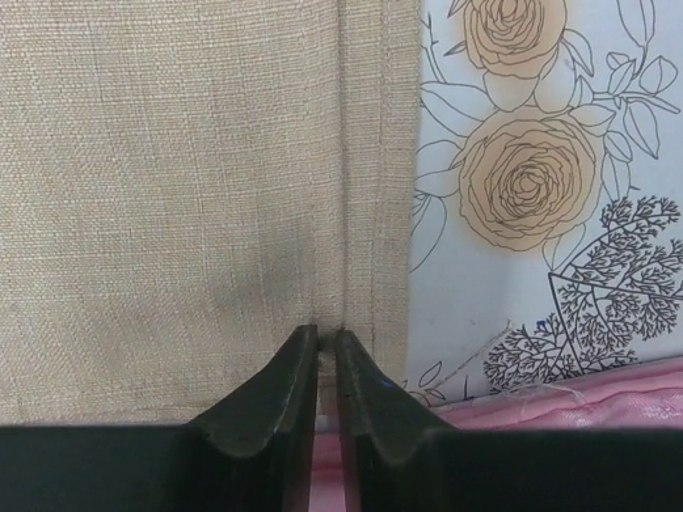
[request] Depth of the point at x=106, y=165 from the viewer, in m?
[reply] 0.134 m
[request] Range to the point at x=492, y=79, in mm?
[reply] 134 mm
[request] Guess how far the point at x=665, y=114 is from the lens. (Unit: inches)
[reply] 5.5 in
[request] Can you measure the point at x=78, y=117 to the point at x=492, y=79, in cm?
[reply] 10.6 cm
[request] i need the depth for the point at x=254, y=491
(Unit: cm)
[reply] 4.9 cm
